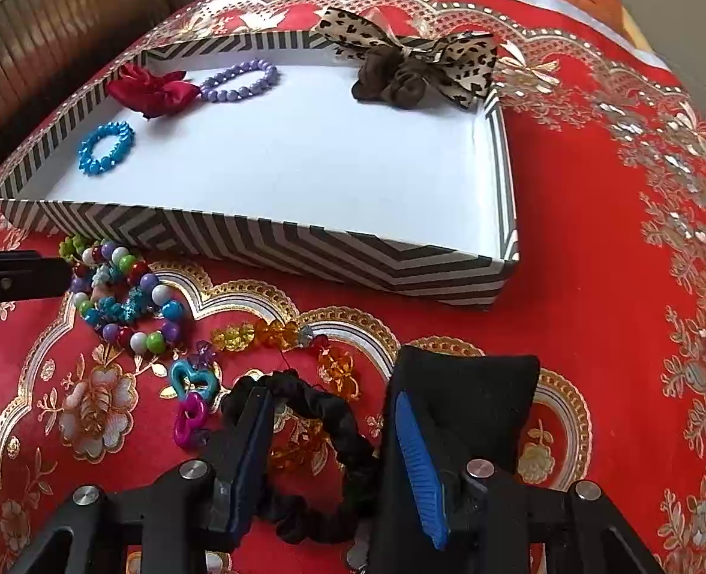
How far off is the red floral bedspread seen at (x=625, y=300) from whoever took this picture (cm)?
It's roughly 16.1 cm from the lens.
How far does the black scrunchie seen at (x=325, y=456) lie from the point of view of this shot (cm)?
The camera is 12.7 cm from the black scrunchie seen at (x=325, y=456).
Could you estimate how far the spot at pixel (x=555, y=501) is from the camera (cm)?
Roughly 6.6 cm from the viewpoint.
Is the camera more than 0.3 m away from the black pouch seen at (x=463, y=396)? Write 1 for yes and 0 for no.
0
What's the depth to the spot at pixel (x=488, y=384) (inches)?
It's roughly 4.6 in from the lens.
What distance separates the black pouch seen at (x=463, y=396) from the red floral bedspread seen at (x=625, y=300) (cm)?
Approximately 12.5 cm.
